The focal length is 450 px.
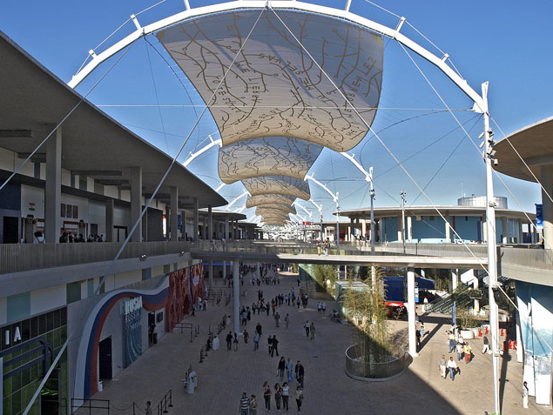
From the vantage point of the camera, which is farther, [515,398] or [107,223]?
[107,223]

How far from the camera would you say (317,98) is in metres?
25.7

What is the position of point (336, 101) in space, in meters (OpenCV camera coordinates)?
(3.46, -6.14, 26.02)

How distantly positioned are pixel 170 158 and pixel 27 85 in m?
9.94

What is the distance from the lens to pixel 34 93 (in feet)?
35.2

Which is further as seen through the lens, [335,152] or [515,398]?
[335,152]

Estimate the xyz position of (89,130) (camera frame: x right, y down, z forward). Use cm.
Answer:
(-617, -252, 1443)

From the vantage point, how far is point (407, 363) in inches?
819

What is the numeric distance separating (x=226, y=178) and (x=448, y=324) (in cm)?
2758

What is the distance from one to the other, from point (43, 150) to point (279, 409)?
1230 centimetres

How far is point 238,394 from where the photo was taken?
1628 centimetres

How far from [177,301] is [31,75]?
21.7 m

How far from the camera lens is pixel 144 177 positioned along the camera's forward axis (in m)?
24.9

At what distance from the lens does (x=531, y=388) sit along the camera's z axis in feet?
52.2

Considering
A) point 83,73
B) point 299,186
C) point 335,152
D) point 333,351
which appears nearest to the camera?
point 83,73

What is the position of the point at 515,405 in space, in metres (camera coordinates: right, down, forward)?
(8.07, 6.71, 15.37)

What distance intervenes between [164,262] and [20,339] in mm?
11201

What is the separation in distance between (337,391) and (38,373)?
34.1ft

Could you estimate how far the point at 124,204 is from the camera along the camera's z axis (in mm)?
31333

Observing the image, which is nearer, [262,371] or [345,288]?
[262,371]

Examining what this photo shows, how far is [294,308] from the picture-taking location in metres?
37.5

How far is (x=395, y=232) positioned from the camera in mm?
57833

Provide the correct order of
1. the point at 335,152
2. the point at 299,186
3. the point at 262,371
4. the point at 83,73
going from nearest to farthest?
the point at 83,73 → the point at 262,371 → the point at 335,152 → the point at 299,186
